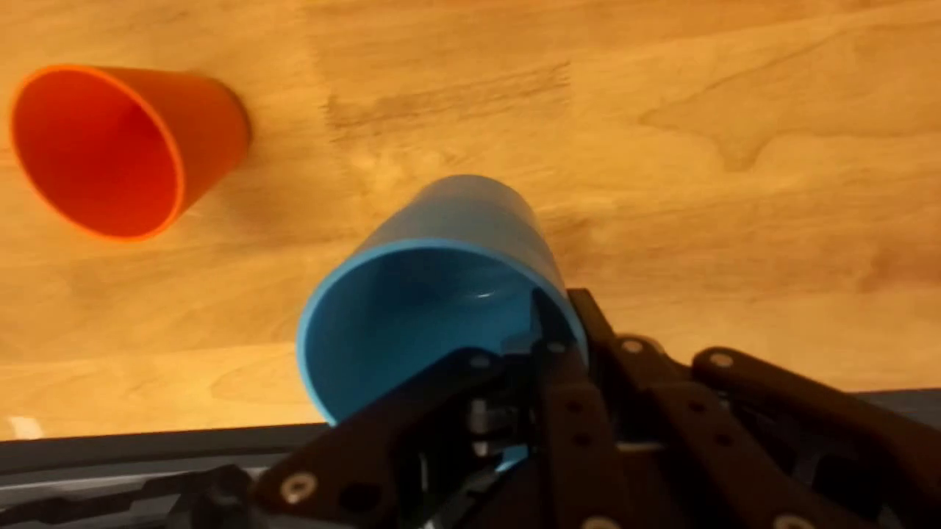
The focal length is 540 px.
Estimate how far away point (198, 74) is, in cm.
30.1
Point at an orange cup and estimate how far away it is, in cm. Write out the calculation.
Pixel: (203, 122)
Opposite edges: (124, 240), (134, 68)
Span in the image = sqrt((134 - 124)**2 + (240 - 68)**2) = 172 px
True span ~ 8.0 cm
Depth = focal length * true span / span in the image = 540 * 8.0 / 172 = 25.1 cm
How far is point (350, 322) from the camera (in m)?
0.171
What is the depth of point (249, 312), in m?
0.367
